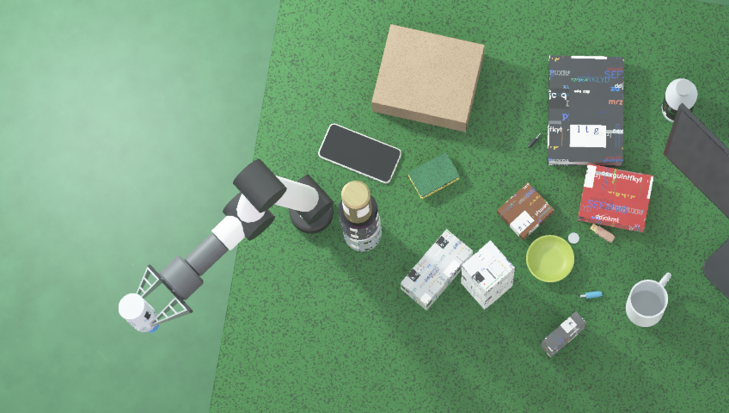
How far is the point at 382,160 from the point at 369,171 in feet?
0.11

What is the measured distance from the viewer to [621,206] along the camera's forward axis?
5.49 m

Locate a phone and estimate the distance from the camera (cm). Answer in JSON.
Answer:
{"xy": [359, 153], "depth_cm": 555.7}

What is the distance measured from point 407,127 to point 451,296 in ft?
1.14

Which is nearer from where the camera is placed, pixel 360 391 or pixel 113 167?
pixel 360 391

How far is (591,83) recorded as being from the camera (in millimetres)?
5547

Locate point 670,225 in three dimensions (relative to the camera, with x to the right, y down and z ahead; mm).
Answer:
(596, 38, 5518)

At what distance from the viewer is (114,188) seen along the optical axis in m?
6.18

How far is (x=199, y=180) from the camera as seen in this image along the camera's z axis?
6.18m

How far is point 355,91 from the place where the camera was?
18.348 feet

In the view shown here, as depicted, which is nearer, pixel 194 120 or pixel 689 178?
pixel 689 178

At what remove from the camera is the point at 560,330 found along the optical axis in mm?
5404

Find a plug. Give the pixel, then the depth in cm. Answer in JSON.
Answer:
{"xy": [603, 233], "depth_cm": 550.8}

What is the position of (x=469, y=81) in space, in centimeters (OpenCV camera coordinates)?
(20.5, -24.3, 551.4)

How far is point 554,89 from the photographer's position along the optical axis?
5547mm

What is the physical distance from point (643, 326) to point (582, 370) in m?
0.15

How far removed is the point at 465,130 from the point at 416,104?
0.387ft

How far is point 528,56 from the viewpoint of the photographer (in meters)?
5.60

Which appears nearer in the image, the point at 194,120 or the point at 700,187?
the point at 700,187
